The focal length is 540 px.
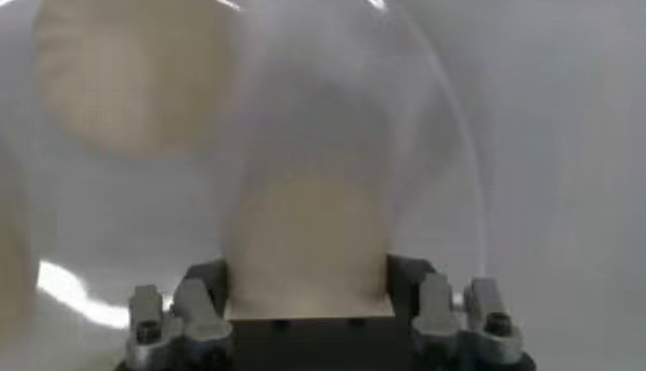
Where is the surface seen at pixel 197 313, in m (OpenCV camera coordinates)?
(-0.038, 0.038, 0.163)

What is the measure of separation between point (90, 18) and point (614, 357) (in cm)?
29.7

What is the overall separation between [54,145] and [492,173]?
20.1 cm

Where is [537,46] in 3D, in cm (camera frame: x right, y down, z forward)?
(10.6, -6.9, 26.8)

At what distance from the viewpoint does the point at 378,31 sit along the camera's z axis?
0.776ft

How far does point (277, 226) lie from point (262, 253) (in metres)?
0.013

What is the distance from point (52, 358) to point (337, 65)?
7.06 inches

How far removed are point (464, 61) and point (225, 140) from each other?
12.1cm

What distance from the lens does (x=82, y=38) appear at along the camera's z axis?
0.740 ft

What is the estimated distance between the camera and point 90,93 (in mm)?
229

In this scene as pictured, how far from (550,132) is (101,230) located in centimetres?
21.8

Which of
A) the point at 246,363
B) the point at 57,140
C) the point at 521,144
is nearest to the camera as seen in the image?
the point at 246,363

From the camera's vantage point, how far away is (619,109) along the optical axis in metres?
0.277

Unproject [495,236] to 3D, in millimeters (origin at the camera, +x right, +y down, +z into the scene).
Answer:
(82, 24, 265)

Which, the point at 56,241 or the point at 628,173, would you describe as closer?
the point at 56,241

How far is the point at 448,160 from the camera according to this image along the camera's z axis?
24.9 centimetres

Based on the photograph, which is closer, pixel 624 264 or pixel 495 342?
pixel 495 342

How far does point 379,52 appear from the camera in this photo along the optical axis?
0.239 m

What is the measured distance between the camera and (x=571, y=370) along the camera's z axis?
0.904ft

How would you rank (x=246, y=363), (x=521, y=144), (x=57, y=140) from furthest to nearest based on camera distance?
(x=521, y=144), (x=57, y=140), (x=246, y=363)

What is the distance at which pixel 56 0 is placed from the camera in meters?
0.221

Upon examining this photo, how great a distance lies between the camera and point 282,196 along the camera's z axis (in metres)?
0.235

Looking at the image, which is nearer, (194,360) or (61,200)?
(194,360)
